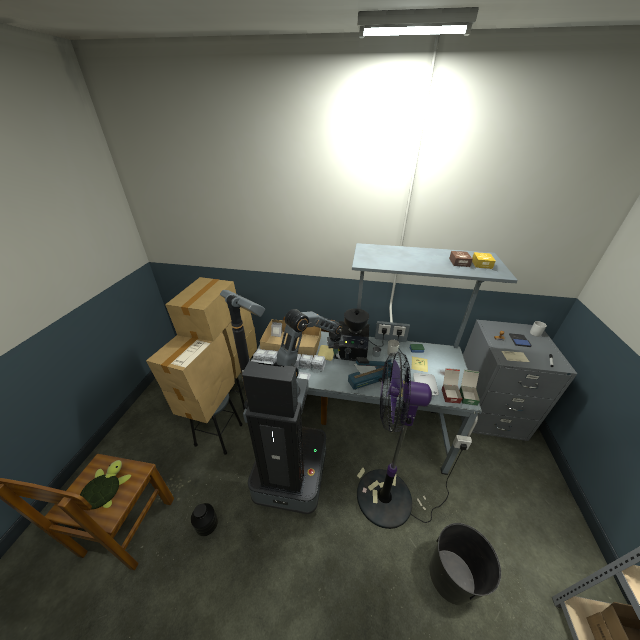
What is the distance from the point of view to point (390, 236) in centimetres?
219.6

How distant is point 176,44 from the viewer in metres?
1.759

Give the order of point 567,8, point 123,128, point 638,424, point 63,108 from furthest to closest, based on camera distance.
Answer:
point 123,128, point 63,108, point 638,424, point 567,8

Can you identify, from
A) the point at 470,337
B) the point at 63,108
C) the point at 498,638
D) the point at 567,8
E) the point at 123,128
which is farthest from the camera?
the point at 470,337

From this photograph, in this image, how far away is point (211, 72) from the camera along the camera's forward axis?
71.19 inches

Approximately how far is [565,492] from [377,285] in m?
2.007

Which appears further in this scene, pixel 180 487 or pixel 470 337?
pixel 470 337

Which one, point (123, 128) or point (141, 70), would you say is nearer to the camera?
point (141, 70)

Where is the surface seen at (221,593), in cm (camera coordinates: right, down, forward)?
(-54.7, 151.9, 161.9)

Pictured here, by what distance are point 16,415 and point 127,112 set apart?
2086mm

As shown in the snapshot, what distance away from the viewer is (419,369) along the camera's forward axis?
2.001 m

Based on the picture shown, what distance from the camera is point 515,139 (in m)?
1.746

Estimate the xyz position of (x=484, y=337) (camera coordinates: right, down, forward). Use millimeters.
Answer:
(1280, 136, 2267)

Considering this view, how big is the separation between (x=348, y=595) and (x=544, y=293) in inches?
95.42

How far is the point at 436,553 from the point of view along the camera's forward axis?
5.147 feet

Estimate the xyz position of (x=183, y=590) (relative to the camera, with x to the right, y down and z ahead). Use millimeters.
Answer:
(-762, 1511, 1628)

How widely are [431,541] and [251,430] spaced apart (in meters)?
1.372

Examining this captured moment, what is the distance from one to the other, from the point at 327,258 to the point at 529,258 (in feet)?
4.878

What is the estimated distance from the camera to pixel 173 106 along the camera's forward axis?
6.391 ft

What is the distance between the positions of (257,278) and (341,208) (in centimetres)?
96.4

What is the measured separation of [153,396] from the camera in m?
2.738

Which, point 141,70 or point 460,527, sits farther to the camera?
point 141,70

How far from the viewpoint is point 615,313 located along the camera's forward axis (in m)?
1.879
